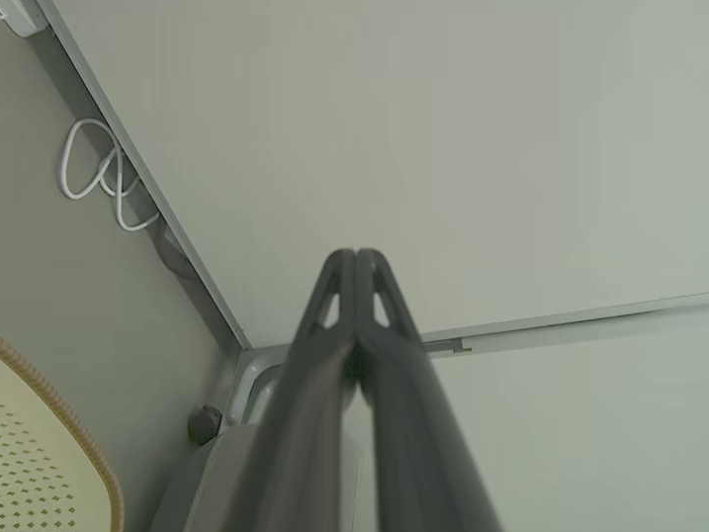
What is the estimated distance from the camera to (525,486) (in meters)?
1.195

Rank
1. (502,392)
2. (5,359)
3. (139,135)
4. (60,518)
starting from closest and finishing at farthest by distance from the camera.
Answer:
(5,359) → (60,518) → (139,135) → (502,392)

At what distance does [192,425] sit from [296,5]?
2.370ft

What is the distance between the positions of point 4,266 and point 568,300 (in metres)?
0.849

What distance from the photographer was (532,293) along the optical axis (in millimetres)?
843

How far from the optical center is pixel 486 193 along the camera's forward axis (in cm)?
72.7

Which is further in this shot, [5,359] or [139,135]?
[139,135]

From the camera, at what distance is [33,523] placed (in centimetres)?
50.2

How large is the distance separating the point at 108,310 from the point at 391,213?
46.1cm

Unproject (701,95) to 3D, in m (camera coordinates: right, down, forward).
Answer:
(0.466, -0.228, 0.604)

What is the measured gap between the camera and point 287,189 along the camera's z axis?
0.755 metres

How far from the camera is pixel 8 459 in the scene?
484mm

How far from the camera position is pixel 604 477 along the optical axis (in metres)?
1.138

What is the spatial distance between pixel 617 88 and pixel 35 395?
29.41 inches

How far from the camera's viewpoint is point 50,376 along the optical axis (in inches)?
24.83

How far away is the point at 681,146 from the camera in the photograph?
2.135 ft

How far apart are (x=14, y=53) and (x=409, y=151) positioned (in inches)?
22.17

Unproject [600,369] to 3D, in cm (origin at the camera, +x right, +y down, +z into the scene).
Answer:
(48.2, 20.2, 93.3)

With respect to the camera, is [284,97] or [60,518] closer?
[60,518]

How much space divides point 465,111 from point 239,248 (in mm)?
442

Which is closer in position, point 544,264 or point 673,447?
point 544,264

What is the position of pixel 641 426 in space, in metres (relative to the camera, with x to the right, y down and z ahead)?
(0.613, 0.343, 1.018)

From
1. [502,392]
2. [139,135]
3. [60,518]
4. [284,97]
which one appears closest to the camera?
[60,518]
